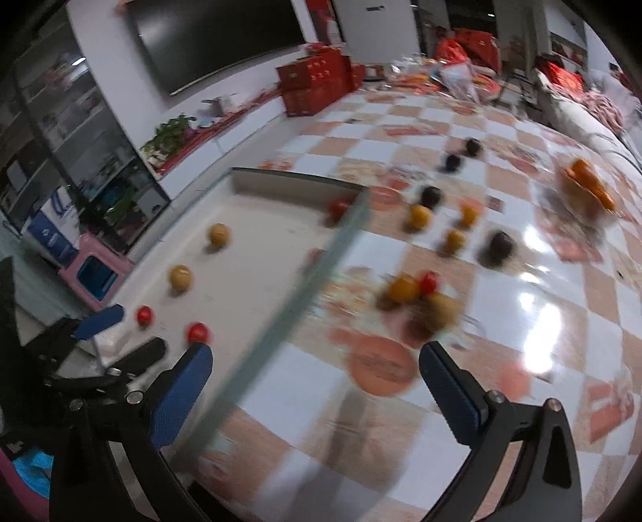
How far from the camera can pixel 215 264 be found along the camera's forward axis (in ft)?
0.796

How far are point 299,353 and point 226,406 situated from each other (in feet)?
0.219

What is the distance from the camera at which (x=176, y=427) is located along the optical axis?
6.6 centimetres

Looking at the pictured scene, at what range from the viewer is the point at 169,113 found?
4.460 feet

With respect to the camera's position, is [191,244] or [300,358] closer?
[300,358]

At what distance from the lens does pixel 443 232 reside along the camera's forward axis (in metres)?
0.205

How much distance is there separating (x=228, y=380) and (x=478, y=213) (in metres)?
0.264

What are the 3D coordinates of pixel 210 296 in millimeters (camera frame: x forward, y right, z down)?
(218, -99, 21)

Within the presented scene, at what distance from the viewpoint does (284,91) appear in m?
1.824

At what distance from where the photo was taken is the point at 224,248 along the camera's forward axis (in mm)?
255

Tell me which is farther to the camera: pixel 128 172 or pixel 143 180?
pixel 143 180

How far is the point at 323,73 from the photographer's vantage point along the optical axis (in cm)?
172.8

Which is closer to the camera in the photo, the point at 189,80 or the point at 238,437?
the point at 238,437

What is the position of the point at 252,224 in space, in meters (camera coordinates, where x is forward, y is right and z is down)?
(0.268, -0.071, -0.057)

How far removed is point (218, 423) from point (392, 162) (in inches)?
13.18

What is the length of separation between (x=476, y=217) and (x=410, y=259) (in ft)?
0.266

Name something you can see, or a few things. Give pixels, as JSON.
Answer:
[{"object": "checked tablecloth", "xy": [562, 321]}]

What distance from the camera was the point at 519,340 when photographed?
0.132 meters
